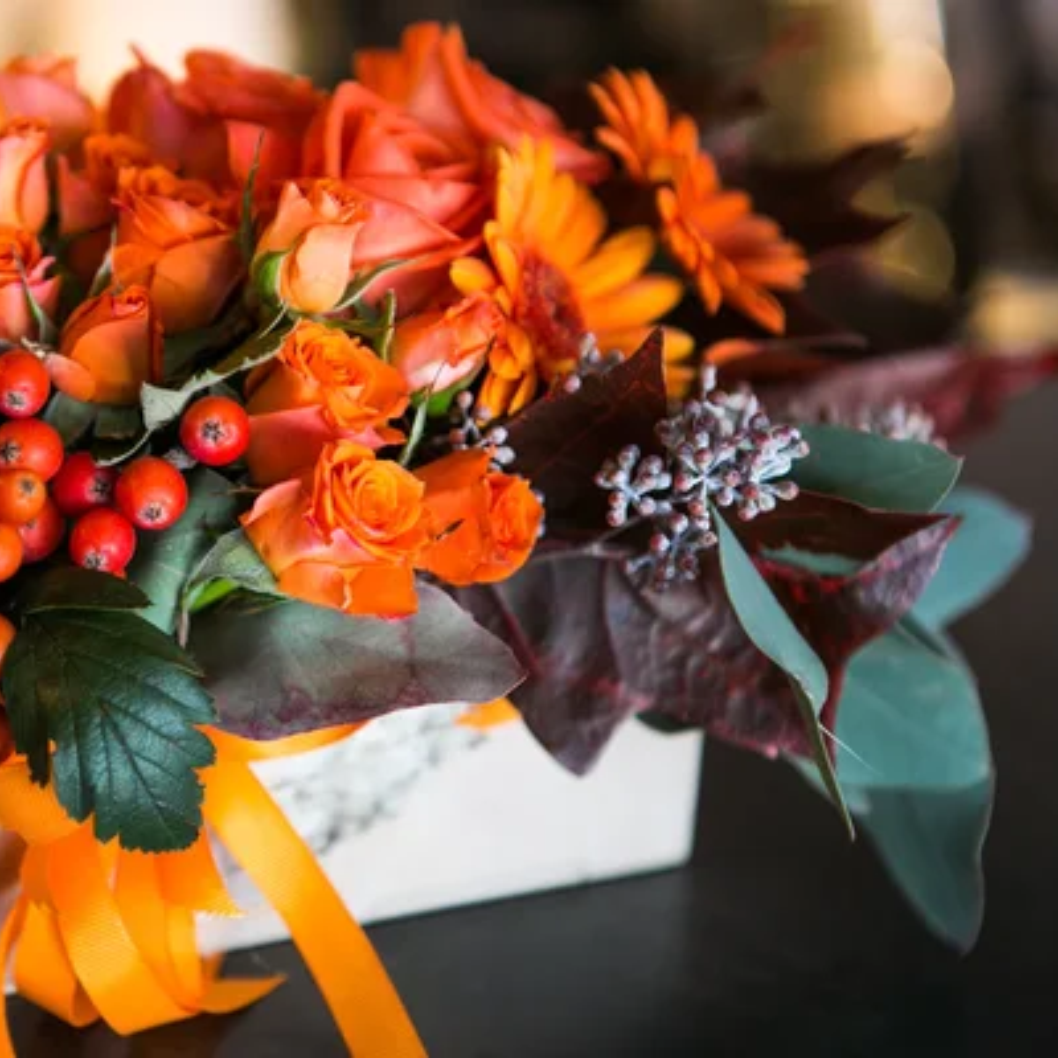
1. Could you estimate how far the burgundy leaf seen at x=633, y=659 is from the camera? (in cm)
61.5 cm.
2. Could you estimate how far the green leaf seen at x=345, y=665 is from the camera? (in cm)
57.6 cm.
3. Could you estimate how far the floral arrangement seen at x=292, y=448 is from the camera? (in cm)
56.4 cm.
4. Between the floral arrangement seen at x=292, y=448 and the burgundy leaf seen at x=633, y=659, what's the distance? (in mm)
107 mm.
